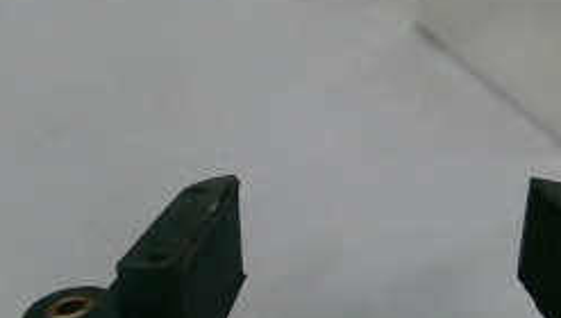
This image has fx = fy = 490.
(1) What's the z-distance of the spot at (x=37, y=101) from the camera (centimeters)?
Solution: 25.0 centimeters
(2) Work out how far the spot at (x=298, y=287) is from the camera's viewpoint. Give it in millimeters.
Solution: 171 millimeters
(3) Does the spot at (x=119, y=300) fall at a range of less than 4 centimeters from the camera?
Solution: no
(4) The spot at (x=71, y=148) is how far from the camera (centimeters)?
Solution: 22.6 centimeters
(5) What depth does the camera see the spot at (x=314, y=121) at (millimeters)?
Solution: 227 millimeters
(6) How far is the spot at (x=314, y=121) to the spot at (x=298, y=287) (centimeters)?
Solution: 8.4 centimeters
